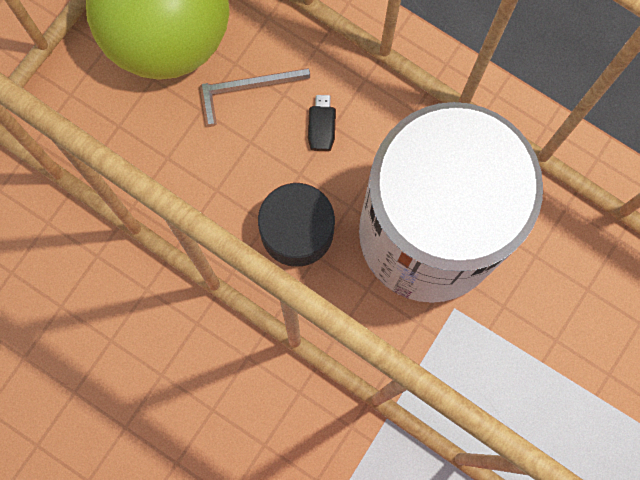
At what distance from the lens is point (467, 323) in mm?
542

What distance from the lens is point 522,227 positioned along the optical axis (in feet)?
1.441

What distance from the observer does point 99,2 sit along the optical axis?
512 mm

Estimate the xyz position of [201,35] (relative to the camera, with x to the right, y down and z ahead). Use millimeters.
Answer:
(-59, -101, 518)

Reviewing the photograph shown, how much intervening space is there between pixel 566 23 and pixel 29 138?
915 mm

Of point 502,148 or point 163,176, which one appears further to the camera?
point 163,176

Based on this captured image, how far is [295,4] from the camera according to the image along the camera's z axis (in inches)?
22.40

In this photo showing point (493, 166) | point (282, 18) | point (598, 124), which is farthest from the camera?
point (598, 124)

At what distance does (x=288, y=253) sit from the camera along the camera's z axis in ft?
1.706

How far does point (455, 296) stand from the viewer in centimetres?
53.0

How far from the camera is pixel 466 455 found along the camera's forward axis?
0.486 metres

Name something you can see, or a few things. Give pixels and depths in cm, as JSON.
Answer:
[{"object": "can", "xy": [448, 200], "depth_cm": 44.1}, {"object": "cylinder", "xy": [296, 224], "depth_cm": 52.3}]

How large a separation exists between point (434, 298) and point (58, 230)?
19.9 centimetres

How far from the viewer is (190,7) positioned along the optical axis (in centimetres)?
50.9

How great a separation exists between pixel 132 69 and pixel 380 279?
0.541 feet

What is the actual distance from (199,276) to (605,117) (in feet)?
2.701

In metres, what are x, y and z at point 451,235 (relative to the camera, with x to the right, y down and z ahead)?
(0.055, -0.002, 0.438)

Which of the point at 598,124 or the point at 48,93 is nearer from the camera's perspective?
the point at 48,93
